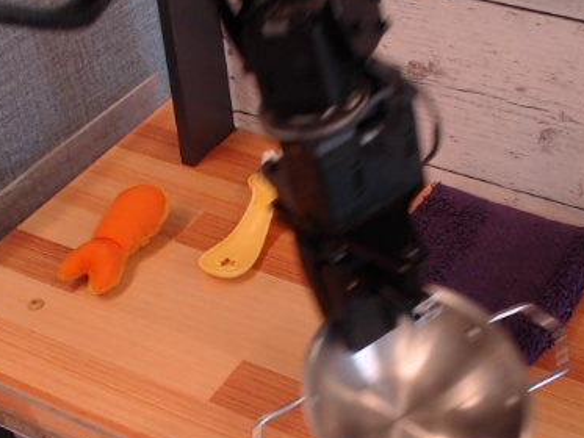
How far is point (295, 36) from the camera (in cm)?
31.2
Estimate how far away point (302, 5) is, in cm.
31.9
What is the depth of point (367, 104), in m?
0.338
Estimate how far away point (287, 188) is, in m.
0.385
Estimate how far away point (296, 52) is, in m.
0.316
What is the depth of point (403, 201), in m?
0.363
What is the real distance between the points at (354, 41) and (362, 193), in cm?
6.0
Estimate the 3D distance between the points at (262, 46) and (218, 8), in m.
0.018
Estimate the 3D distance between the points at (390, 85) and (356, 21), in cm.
3.1
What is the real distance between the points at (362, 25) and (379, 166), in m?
0.053
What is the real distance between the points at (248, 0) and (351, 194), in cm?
7.7
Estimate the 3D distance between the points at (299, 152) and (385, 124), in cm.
3.3
